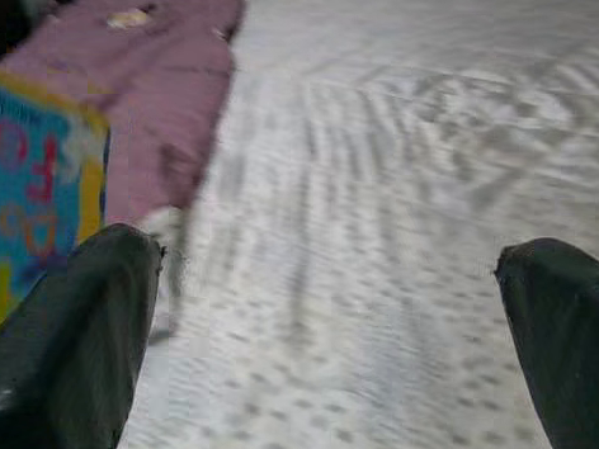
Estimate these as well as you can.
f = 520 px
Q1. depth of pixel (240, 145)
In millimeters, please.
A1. ~589 millimeters

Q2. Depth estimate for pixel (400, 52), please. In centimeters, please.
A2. ~77.2 centimeters

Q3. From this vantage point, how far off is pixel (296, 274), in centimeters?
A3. ~39.2 centimeters

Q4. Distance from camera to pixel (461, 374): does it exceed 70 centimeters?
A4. no

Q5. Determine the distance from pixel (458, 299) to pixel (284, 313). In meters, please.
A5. ~0.119 meters

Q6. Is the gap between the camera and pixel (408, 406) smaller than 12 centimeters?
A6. no

